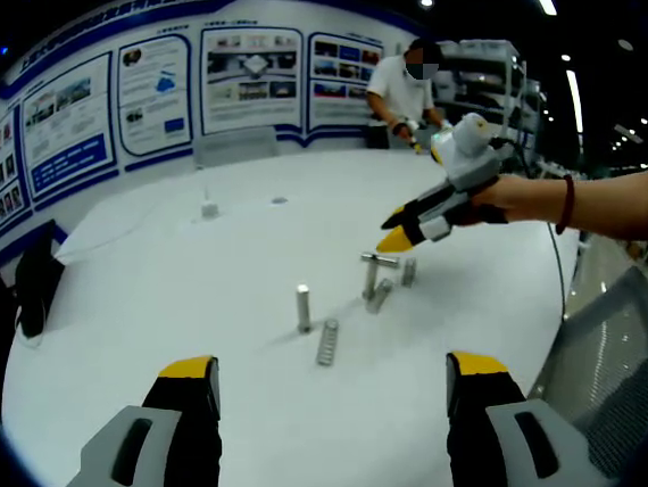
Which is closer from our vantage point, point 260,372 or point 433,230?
point 260,372

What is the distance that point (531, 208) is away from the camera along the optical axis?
191 mm

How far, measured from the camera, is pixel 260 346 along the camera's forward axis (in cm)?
23.2

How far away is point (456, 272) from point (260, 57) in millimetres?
2294

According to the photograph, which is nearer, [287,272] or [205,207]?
[287,272]

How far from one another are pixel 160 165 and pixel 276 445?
228.0cm

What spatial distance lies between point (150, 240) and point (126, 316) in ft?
0.74

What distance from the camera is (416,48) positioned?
41.72 inches

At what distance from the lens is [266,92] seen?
185.7cm

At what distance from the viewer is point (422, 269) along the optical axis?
1.140 ft

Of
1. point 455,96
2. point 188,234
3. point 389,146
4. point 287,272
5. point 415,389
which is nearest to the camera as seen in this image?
point 415,389

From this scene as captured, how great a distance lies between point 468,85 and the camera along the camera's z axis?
2.64 metres

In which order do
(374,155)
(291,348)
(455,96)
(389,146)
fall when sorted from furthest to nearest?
(455,96) > (389,146) > (374,155) > (291,348)

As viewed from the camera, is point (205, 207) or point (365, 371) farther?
point (205, 207)

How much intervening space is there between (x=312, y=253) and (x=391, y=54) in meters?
3.03

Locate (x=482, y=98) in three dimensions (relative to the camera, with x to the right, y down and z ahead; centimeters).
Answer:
(153.8, -142.0, 165.2)

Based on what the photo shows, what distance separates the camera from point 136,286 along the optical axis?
0.30m

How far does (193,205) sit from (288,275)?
1.346 feet

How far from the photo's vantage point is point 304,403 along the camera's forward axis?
0.586 ft

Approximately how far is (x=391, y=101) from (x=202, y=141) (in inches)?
45.77

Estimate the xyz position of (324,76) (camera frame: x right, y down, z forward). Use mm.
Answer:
(-1, -1684, 2018)

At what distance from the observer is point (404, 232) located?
283 mm

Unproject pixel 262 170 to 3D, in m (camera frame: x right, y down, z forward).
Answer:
(-0.238, -0.282, 0.876)
